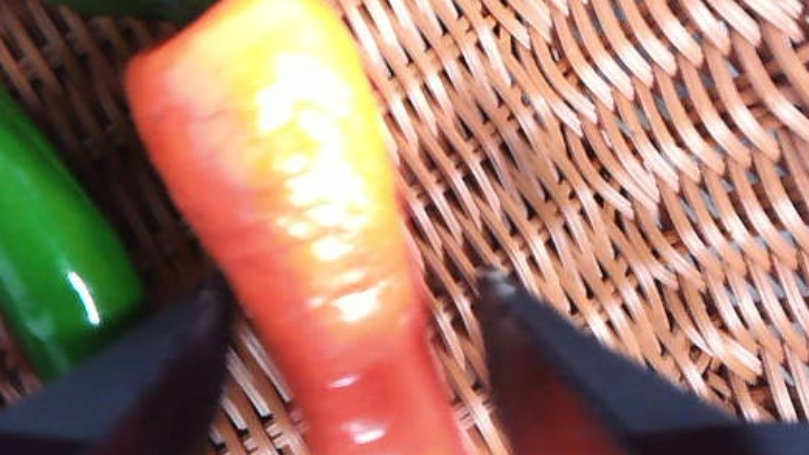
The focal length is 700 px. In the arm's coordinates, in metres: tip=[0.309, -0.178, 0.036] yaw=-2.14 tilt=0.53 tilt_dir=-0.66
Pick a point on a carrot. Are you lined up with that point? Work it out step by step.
Carrot: at (306, 225)
Where the gripper would land: (356, 291)
Offset right in the image ≈ -0.009 m
Offset up in the image ≈ 0.011 m
Image right, in the arm's axes = (cos(yaw), sin(yaw)) = (cos(-2.14), sin(-2.14)) = (-0.539, -0.842)
Image up, in the arm's axes = (-sin(yaw), cos(yaw)) = (0.842, -0.539)
Move = offset right × image right + offset up × image up = -0.009 × (-0.539, -0.842) + 0.011 × (0.842, -0.539) = (0.014, 0.002) m
Goal = tip + move = (0.309, -0.178) + (0.014, 0.002) = (0.323, -0.176) m
Distance to move = √(0.014² + 0.002²) = 0.014 m
Lined up (within 0.02 m)? 0.014 < 0.02, so yes
